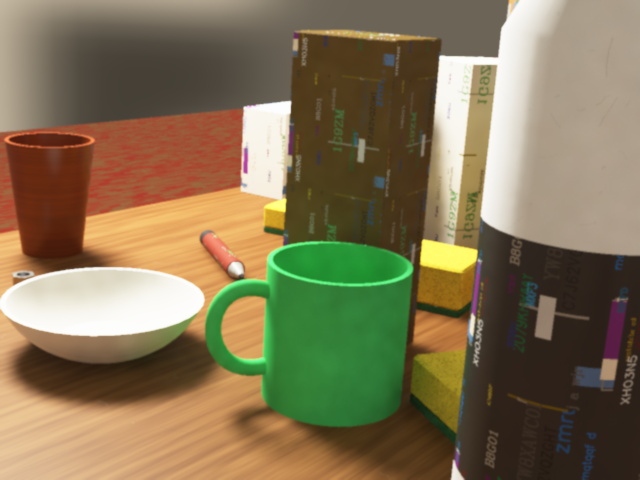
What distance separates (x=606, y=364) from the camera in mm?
351

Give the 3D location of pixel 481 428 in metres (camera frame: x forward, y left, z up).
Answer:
(0.383, -0.068, -0.080)

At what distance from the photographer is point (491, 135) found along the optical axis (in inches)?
14.65

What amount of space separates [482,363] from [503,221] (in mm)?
62

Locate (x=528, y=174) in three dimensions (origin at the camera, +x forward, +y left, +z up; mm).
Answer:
(347, -80, 25)

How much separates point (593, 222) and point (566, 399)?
0.07 meters

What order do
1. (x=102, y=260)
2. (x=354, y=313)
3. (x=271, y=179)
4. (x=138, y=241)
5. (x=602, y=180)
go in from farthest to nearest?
(x=271, y=179), (x=138, y=241), (x=102, y=260), (x=354, y=313), (x=602, y=180)

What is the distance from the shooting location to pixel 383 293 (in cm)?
50.9

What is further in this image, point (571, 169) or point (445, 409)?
point (445, 409)

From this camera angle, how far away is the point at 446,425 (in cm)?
52.1

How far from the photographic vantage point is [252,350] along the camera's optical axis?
624 mm

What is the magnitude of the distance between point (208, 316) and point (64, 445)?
10.6 centimetres

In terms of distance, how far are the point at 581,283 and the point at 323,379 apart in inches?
8.20

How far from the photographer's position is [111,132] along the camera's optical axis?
18.692ft

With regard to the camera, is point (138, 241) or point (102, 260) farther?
point (138, 241)

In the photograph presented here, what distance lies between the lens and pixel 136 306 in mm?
658

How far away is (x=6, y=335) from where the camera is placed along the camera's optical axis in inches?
24.55

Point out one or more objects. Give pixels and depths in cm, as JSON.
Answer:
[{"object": "marker", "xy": [222, 255], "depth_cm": 78.6}, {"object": "mug", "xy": [325, 332], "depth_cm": 50.9}]
